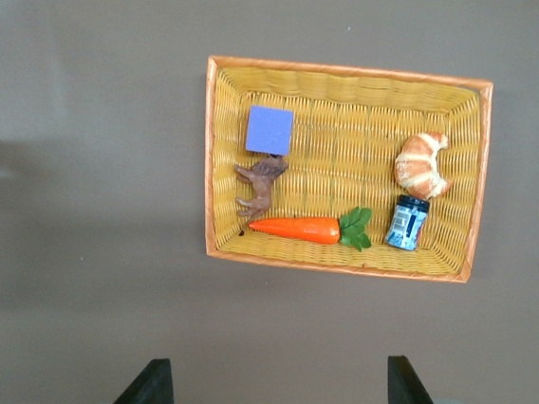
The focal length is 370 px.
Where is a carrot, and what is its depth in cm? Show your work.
Position in the image: (319, 229)
Edges: (250, 228), (363, 228)
Size in pixels = 363 - 250 = 113 px
Real size ≈ 17.6 cm
Distance from the camera = focal length * real size / size in pixels = 370 * 17.6 / 113 = 57.6 cm
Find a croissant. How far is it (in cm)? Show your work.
Position in the image: (416, 173)
Edges: (419, 134), (424, 199)
Size in pixels = sqrt((424 - 419)^2 + (199 - 134)^2) = 65 px
Real size ≈ 9.6 cm
Distance from the camera = focal length * real size / size in pixels = 370 * 9.6 / 65 = 54.6 cm
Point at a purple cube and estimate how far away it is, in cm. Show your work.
Position in the image: (270, 125)
Edges: (266, 153), (272, 108)
Size in pixels = sqrt((272 - 266)^2 + (153 - 108)^2) = 45 px
Real size ≈ 6.2 cm
Distance from the camera = focal length * real size / size in pixels = 370 * 6.2 / 45 = 51.0 cm
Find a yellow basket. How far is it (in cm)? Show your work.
Position in the image: (357, 114)
Edges: (206, 158), (484, 181)
Size in pixels = sqrt((484 - 206)^2 + (181 - 158)^2) = 279 px
Real size ≈ 39.5 cm
Distance from the camera = focal length * real size / size in pixels = 370 * 39.5 / 279 = 52.4 cm
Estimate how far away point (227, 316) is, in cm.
61.7
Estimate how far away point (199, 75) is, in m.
0.565
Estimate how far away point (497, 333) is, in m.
0.610
